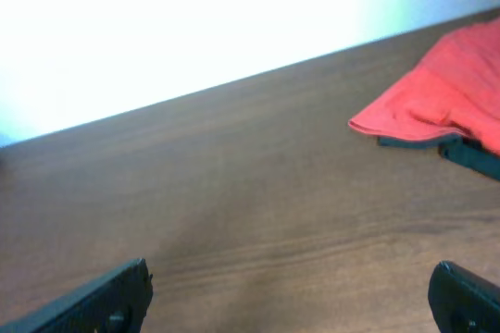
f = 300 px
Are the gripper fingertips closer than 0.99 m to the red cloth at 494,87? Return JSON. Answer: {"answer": true}
